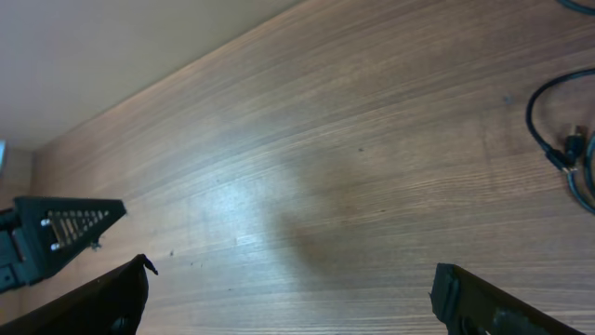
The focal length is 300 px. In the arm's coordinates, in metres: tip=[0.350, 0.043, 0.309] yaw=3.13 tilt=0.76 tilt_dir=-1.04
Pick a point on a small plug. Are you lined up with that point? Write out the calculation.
Small plug: at (575, 143)
Going straight down, the gripper lands at: (408, 241)
Error right in the picture ~ 0.172 m
Error up in the picture ~ 0.103 m
Picture right, in the arm's axes = (cos(yaw), sin(yaw)) = (cos(3.13), sin(3.13)) = (-1.000, 0.012)
Picture up, in the arm's axes = (-sin(yaw), cos(yaw)) = (-0.012, -1.000)
Move = error right * picture right + error up * picture up = 0.172 * (-1.000, 0.012) + 0.103 * (-0.012, -1.000) = (-0.173, -0.101) m
New position = tip + move = (0.350, 0.043) + (-0.173, -0.101) = (0.177, -0.058) m
Distance to move = sqrt((-0.173)**2 + (-0.101)**2) = 0.200 m
Lined up (within 0.02 m)? 0.200 >= 0.02, so no
